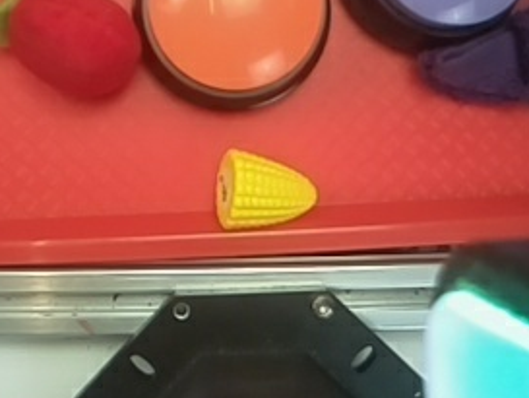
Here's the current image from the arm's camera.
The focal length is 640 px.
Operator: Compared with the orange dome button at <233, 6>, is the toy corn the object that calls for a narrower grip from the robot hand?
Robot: yes
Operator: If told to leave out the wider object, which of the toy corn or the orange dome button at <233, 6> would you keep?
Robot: the toy corn
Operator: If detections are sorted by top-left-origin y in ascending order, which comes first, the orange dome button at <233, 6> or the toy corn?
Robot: the orange dome button
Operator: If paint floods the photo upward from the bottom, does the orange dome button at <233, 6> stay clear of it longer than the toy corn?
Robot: yes
